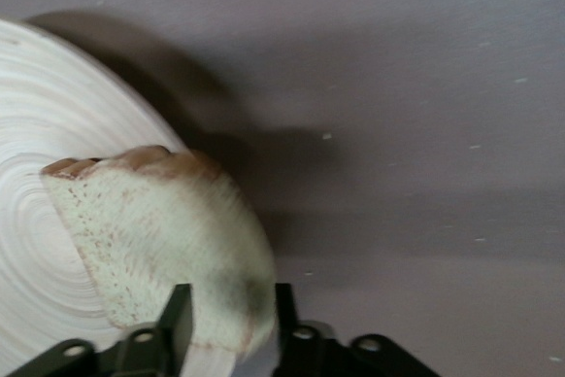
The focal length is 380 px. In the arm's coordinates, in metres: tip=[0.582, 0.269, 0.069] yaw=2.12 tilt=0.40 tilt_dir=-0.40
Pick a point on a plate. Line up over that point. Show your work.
Plate: pixel (31, 102)
Spot straight below the gripper: (237, 293)
Gap right in the image ≈ -0.144 m
Gap up in the image ≈ 0.074 m
Image right, in the arm's axes = (cos(yaw), sin(yaw)) = (cos(2.12), sin(2.12)) = (-0.522, 0.853)
Image up, in the arm's axes = (-sin(yaw), cos(yaw)) = (-0.853, -0.522)
Move = gap right × image right + gap up × image up = -0.144 × (-0.522, 0.853) + 0.074 × (-0.853, -0.522) = (0.012, -0.161) m
New position = tip + move = (0.582, 0.269) + (0.012, -0.161) = (0.594, 0.108) m
Distance to move = √(0.012² + (-0.161)²) = 0.161 m
Already lined up (within 0.02 m)? 0.161 ≥ 0.02, so no
